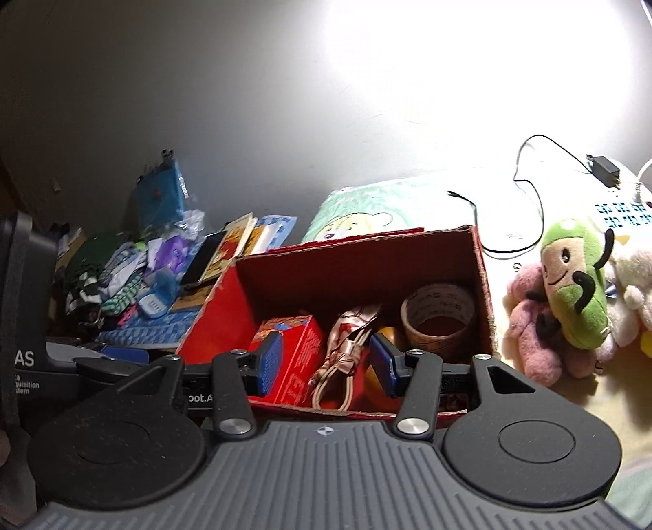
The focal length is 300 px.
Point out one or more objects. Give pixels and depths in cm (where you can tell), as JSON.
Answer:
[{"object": "patterned cloth pouch", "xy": [346, 338], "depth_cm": 33.1}, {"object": "black cable", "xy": [542, 215]}, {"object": "green plush toy", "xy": [578, 285], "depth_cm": 20.5}, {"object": "red packet", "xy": [293, 351], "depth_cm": 33.0}]

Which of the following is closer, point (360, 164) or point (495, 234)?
point (495, 234)

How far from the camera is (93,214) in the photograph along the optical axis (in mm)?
1127

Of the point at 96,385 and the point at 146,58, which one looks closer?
the point at 96,385

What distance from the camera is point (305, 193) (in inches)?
31.50

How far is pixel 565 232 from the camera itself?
0.753ft

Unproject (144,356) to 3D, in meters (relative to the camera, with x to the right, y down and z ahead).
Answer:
(-0.160, 0.082, 0.224)

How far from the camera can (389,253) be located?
1.050 feet

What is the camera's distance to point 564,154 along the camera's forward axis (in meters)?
0.51

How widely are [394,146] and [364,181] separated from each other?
120 millimetres

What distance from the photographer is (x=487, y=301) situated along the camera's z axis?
0.20 m

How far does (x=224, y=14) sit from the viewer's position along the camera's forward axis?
51.4 centimetres

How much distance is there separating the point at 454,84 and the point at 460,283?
457 mm

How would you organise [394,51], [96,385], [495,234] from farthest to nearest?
[394,51], [495,234], [96,385]

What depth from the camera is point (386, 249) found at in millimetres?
318

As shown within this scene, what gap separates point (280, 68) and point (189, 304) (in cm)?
56.6

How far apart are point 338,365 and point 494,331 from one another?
17.2 centimetres

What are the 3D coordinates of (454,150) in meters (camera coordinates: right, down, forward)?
(0.288, -0.255, 0.611)
